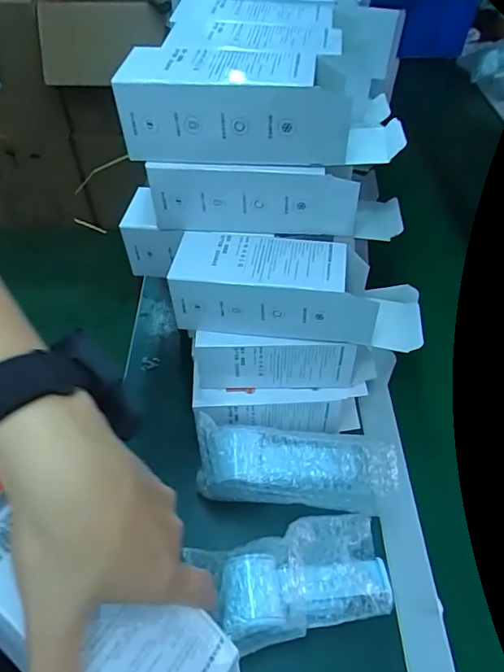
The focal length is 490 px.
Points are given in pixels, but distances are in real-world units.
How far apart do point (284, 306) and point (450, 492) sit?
1165 millimetres

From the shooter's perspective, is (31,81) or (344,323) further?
(31,81)

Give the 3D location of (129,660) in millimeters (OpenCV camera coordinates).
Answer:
(-65, 172, 259)

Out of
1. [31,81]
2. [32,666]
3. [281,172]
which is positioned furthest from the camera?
[31,81]

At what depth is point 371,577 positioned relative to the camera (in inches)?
17.25

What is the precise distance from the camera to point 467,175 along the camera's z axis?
3.174ft

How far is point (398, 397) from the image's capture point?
1370 millimetres

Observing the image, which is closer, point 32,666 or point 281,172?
point 32,666

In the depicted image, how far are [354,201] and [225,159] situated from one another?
122 mm

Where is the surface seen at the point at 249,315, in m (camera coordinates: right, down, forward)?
(-0.002, -0.020, 0.466)

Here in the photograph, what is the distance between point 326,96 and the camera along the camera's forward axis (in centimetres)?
37.8

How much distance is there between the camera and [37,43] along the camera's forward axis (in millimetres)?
1463

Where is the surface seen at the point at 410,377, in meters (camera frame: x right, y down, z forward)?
(0.439, 0.116, 1.343)

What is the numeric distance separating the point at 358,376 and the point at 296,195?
0.210 meters

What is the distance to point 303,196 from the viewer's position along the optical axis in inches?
17.48

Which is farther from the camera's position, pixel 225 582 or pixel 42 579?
pixel 225 582

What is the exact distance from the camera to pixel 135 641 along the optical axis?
0.863 ft

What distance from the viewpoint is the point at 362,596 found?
0.422m

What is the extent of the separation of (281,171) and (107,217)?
66.12 inches

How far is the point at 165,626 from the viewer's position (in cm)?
27.5

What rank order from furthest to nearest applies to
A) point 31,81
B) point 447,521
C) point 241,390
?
point 31,81 > point 447,521 > point 241,390

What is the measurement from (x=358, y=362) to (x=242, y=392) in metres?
0.132
